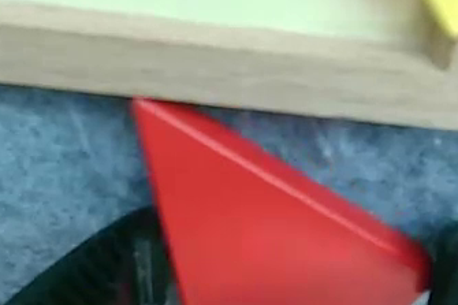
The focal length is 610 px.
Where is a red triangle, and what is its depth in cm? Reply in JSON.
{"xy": [294, 278], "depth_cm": 11.2}
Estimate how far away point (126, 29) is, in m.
0.090
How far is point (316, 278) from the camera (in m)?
0.112
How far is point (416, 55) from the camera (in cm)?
9.5
